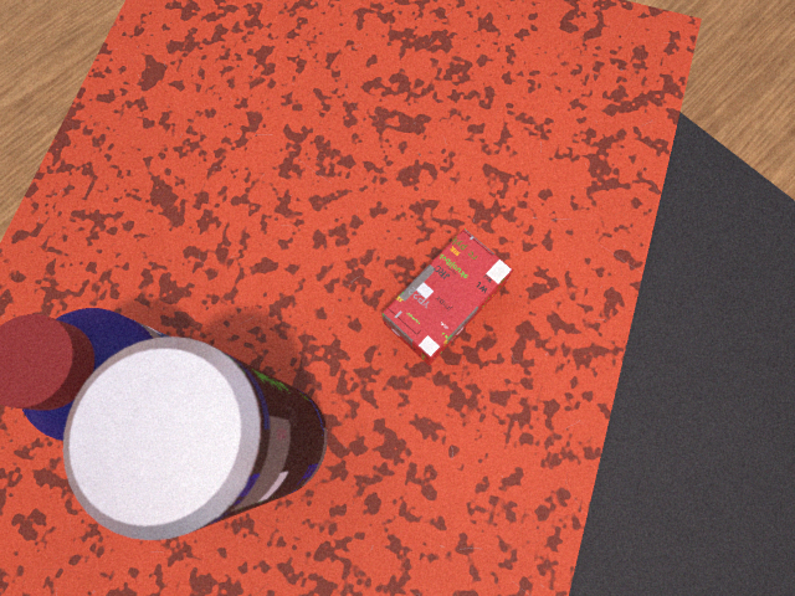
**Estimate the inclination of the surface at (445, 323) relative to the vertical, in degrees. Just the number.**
90

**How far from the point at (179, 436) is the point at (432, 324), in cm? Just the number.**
14.0

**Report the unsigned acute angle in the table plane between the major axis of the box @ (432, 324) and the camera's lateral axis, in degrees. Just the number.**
47

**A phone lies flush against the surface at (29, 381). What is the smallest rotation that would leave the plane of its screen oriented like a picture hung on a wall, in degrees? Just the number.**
90

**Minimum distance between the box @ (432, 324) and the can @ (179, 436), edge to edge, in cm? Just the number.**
5.1

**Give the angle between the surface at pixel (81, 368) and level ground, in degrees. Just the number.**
90

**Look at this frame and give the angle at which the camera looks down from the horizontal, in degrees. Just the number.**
75

